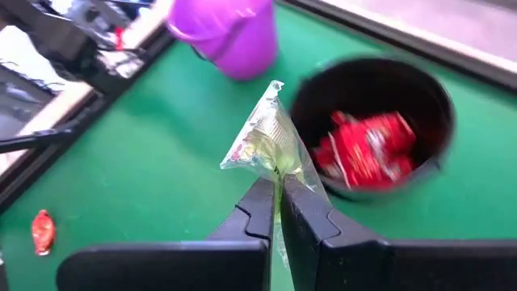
<question>From the camera's view, does the orange-red wrapper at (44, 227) sit to the right or to the left of the black cup?</question>
<answer>left</answer>
<question>would the black cup travel farther from the camera or closer to it on its way to the orange-red wrapper?</question>
<answer>farther</answer>
<question>To get to the orange-red wrapper, what vertical direction in the photo does the black cup need to move in?</question>
<answer>down</answer>
